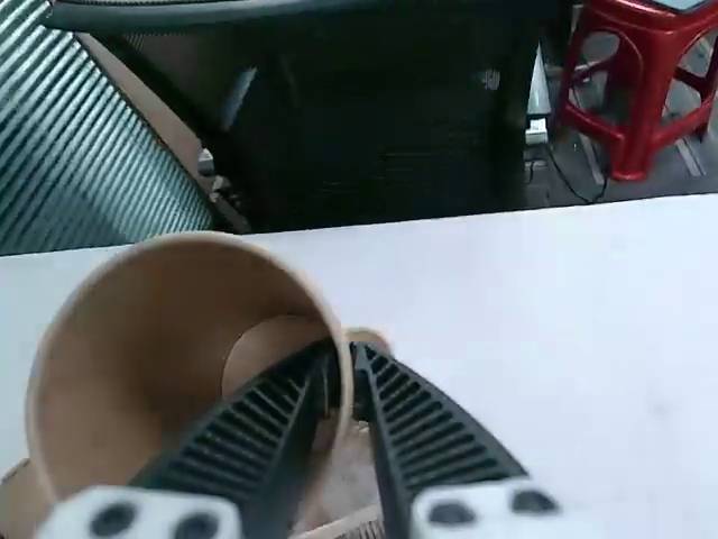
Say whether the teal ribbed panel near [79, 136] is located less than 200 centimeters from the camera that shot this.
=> Yep.
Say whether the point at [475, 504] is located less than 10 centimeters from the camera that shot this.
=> Yep.
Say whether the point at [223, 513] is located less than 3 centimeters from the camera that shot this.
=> Nope.
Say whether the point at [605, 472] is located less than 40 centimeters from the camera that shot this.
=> Yep.
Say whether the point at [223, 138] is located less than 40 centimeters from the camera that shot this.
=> Nope.
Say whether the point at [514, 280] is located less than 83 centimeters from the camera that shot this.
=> Yep.
